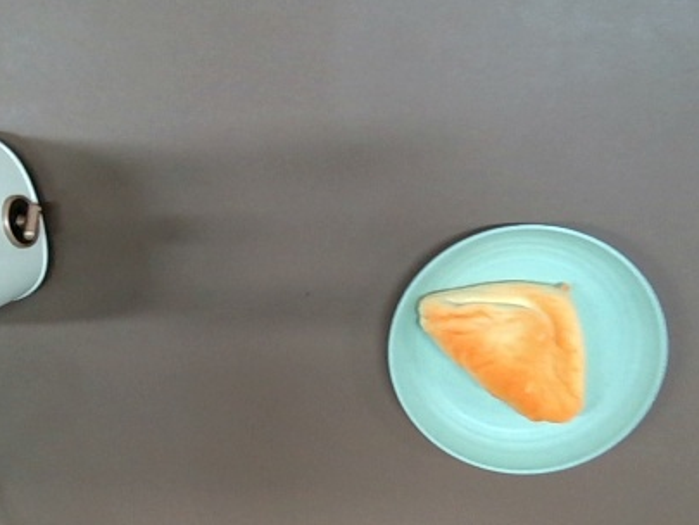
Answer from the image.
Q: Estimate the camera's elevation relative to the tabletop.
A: 48.6 cm
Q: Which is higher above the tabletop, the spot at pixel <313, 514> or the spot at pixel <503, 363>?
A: the spot at pixel <503, 363>
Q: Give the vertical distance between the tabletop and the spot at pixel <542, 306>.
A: 2.5 cm
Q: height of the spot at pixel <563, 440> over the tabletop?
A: 1.5 cm
